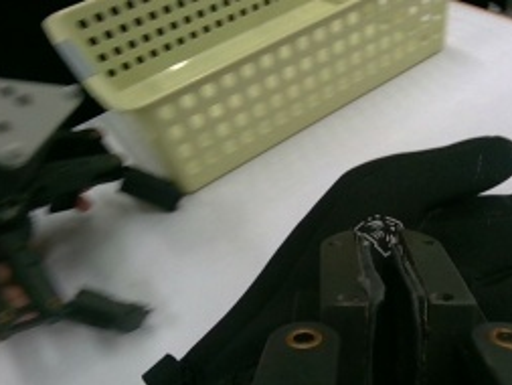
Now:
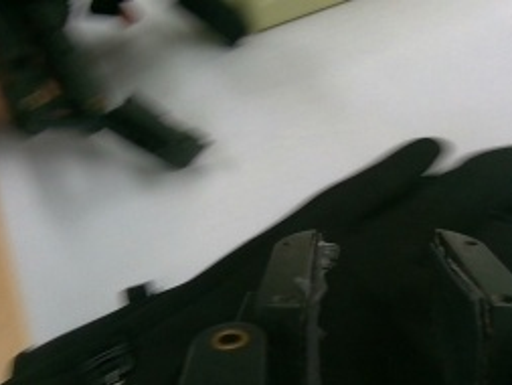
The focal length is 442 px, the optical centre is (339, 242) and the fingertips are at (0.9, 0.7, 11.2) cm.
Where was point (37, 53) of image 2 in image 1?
[5, 275]
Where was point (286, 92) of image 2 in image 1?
[217, 245]
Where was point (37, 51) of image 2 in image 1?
[5, 273]
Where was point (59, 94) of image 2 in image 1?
[25, 300]
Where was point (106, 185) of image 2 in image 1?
[74, 355]
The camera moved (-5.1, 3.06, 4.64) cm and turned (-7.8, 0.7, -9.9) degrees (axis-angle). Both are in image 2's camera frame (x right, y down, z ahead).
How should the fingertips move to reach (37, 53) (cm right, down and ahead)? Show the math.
In image 1: (5, 275)
Lens distortion: small
Corrected for the turn = (5, 275) rotated by (7.8, -0.7, 9.9) degrees = (-2, 156)
Shift in y = 156 - 53 = 103 px
Pixels from centre = 156 - 242 = -86 px
Depth = (focal length × move down - pixels from centre × move ahead) / shift = (442 × 3.06 - (-86) × 4.64) / 103 = (1352.52 - (-399.04)) / 103 = 1751.56 / 103 = 17.0 cm
Right of the camera ≈ -11.8 cm
Down from the camera ≈ -7.4 cm
From the fingertips = (right, down, depth) - fingertips = (-11.8, -7.4, 17.0) - (0.9, 0.7, 11.2) = (-12.7, -8.1, 5.8) cm
Is that point where the fingertips would close? no
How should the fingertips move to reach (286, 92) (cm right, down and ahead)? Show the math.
In image 1: (217, 245)
Lens distortion: small
Corrected for the turn = (217, 245) rotated by (7.8, -0.7, 9.9) degrees = (216, 163)
Shift in y = 163 - 92 = 71 px
Pixels from centre = 163 - 242 = -79 px
Depth = (focal length × move down - pixels from centre × move ahead) / shift = (442 × 3.06 - (-79) × 4.64) / 71 = (1352.52 - (-366.56)) / 71 = 1719.08 / 71 = 24.2 cm
Right of the camera = (x - centre x) × depth / focal length = (286 - 339) × 24.2 / 442 = -2.9 cm
Down from the camera = (y - centre y) × depth / focal length = (92 - 242) × 24.2 / 442 = -8.2 cm
From the fingertips = (right, down, depth) - fingertips = (-2.9, -8.2, 24.2) - (0.9, 0.7, 11.2) = (-3.8, -8.9, 13.0) cm
Is that point where the fingertips would close? no
